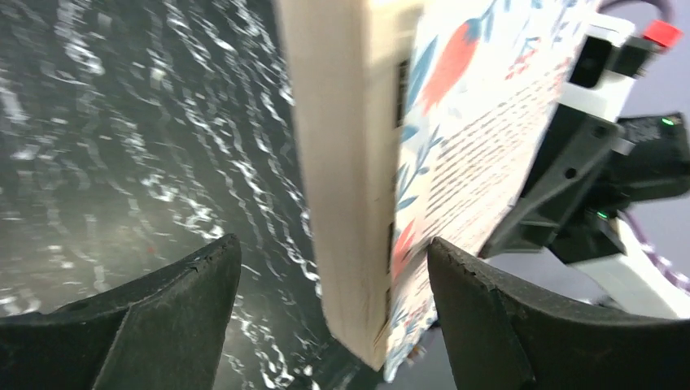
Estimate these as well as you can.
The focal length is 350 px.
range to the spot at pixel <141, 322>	74 mm.
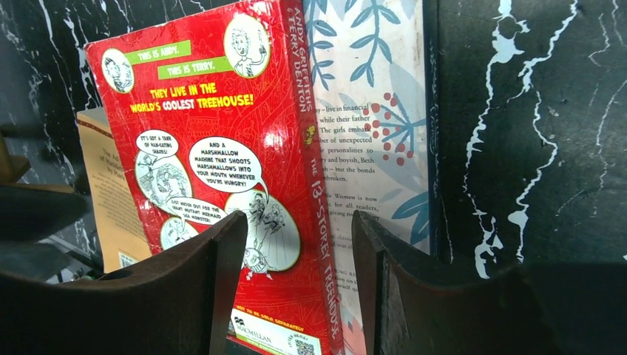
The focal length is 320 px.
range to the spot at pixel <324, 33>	126 mm.
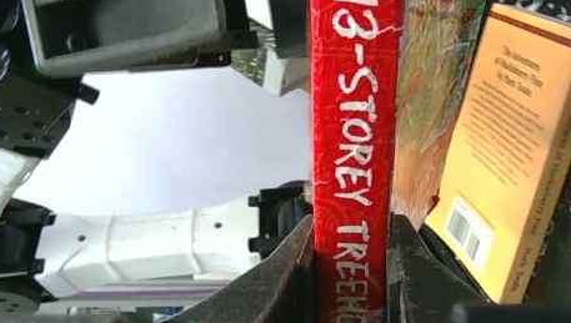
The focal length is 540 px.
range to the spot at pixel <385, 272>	114 mm.
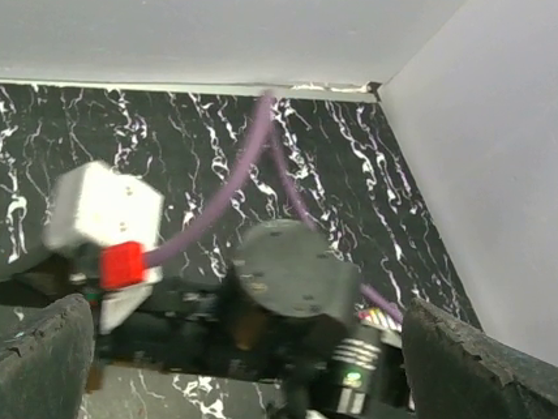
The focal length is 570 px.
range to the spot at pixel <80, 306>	137 mm.
